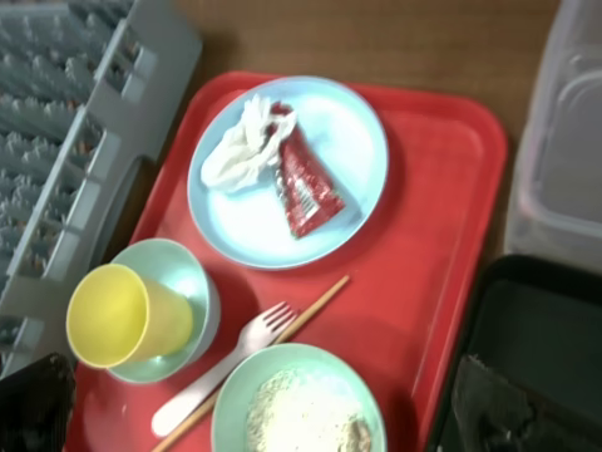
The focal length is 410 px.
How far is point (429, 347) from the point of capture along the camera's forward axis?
30.6 centimetres

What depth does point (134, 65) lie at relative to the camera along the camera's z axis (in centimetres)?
38.4

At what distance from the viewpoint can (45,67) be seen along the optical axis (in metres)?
0.440

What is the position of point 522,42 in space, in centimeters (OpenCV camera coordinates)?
(18.6, -15.5, 36.0)

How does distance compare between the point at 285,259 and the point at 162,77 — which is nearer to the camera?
the point at 285,259

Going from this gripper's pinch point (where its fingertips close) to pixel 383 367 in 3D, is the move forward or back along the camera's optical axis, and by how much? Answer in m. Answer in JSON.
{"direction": "forward", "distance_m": 0.216}

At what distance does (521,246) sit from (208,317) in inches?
9.24

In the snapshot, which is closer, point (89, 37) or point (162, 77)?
point (162, 77)

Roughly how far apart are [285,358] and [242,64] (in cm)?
31.1

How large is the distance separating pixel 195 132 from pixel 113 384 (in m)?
0.261

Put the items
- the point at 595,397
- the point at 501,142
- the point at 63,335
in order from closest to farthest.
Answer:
the point at 595,397 → the point at 501,142 → the point at 63,335

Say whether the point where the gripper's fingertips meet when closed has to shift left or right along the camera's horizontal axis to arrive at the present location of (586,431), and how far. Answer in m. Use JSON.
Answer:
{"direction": "right", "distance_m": 0.052}

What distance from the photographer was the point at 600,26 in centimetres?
30.7

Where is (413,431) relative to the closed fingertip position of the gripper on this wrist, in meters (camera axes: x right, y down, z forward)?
(0.087, 0.109, 0.197)

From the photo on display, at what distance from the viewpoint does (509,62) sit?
357 millimetres

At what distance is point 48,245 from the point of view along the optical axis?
0.339 metres

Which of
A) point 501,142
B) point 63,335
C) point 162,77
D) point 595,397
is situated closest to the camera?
point 595,397

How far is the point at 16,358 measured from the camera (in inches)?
13.02

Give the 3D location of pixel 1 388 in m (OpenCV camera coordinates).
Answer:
(-0.053, 0.029, 0.067)

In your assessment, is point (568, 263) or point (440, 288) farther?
point (440, 288)

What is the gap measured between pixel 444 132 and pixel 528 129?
4.83 inches

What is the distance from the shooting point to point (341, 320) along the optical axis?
32.8 centimetres

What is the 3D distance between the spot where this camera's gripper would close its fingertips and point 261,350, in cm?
21.1

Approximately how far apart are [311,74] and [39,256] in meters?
0.307

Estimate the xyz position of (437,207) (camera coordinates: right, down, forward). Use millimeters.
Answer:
(107, -14, 335)

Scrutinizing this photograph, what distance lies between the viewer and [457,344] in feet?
0.929

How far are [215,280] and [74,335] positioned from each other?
12.4 centimetres
